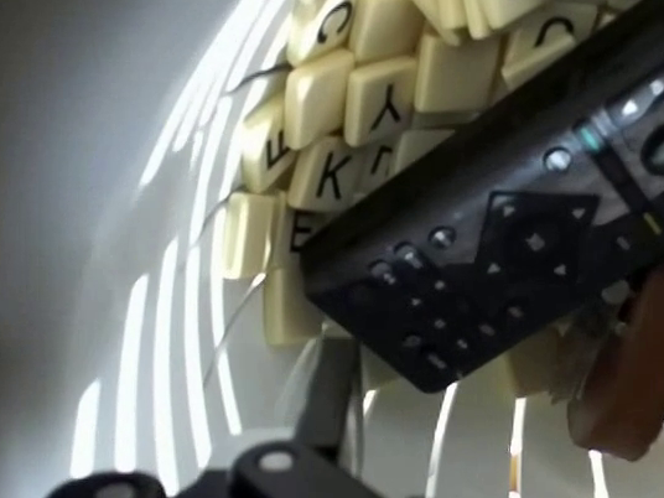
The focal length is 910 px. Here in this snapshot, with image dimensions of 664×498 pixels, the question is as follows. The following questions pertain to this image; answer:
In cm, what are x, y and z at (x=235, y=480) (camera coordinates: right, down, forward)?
(-1.1, 2.8, 11.3)

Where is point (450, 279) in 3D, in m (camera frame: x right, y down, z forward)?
(0.028, 0.007, 0.215)

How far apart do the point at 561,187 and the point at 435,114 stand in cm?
3.9

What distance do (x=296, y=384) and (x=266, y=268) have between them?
0.108ft

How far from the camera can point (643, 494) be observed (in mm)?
263

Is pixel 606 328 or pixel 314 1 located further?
pixel 606 328

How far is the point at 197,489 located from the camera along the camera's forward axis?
11.8cm

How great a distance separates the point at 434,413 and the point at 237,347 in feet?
0.238

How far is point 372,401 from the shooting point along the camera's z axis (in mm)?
254

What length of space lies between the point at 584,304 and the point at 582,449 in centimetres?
5.4

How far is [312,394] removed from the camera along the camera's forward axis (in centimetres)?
13.4

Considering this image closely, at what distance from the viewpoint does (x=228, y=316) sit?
216mm

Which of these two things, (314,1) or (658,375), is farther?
(658,375)

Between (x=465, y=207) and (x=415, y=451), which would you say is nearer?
(x=465, y=207)

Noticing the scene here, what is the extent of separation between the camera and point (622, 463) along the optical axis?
0.268m

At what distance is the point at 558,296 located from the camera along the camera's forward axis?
21.8 centimetres

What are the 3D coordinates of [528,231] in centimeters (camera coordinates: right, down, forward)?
(4.6, -0.4, 20.7)

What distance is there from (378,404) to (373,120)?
0.084 meters

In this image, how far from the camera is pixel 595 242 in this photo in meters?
0.210

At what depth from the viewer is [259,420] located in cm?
22.1

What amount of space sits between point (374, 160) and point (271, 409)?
0.066 m
